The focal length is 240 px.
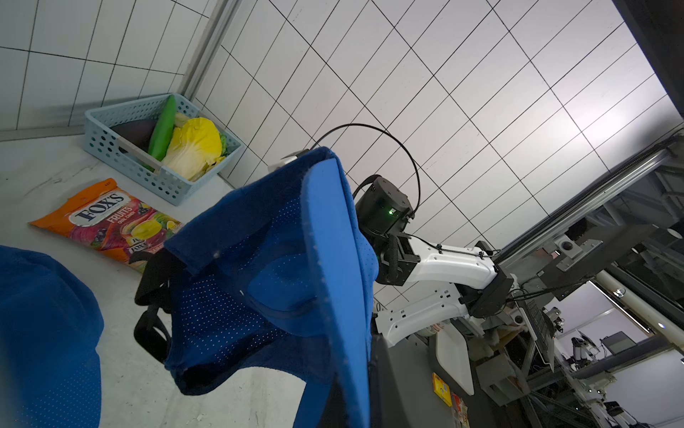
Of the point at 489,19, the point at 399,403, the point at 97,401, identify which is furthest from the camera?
the point at 489,19

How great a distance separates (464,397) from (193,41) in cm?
135.9

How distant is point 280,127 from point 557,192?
820 millimetres

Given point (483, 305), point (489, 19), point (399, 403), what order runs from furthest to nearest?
point (489, 19) > point (483, 305) > point (399, 403)

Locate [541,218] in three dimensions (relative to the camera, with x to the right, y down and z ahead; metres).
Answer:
(0.561, 0.009, 0.712)

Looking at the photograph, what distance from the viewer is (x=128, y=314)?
1.237ft

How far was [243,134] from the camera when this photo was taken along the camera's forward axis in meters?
0.74

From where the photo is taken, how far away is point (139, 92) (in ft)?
1.95

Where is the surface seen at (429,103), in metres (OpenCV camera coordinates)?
(0.208, -0.278, 0.644)

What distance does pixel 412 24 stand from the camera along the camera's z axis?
585 mm

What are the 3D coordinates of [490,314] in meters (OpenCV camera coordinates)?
(0.280, 0.188, 0.485)

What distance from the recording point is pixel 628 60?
0.55m

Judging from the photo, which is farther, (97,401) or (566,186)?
(566,186)

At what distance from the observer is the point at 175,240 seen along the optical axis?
0.479 ft

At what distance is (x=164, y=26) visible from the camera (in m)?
0.53

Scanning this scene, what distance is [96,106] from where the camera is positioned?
0.53 metres

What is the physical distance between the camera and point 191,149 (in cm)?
57.7

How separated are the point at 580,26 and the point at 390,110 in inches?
17.64

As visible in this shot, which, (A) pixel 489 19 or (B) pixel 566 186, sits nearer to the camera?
(A) pixel 489 19

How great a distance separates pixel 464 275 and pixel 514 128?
1.466ft

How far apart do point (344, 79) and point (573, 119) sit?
59.6 cm

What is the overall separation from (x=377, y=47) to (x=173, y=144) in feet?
1.81

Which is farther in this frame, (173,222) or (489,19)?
(489,19)
